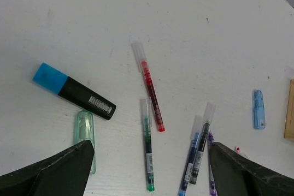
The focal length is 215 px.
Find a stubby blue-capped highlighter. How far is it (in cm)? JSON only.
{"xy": [75, 92], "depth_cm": 26.8}
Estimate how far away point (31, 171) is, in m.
0.09
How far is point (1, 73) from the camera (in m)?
0.24
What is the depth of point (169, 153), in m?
0.35
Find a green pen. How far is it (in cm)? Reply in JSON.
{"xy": [147, 148], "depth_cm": 32.4}
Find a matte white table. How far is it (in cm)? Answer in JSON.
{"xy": [206, 44], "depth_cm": 40.0}
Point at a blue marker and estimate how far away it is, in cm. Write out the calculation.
Location: (258, 109)
Opposite edges: (257, 89), (259, 129)
Size in the image = sqrt((259 - 257)**2 + (129 - 89)**2) = 40 px
True size ~ 8.5 cm
Depth = focal length * true size / size in the image = 215 * 8.5 / 40 = 45.7 cm
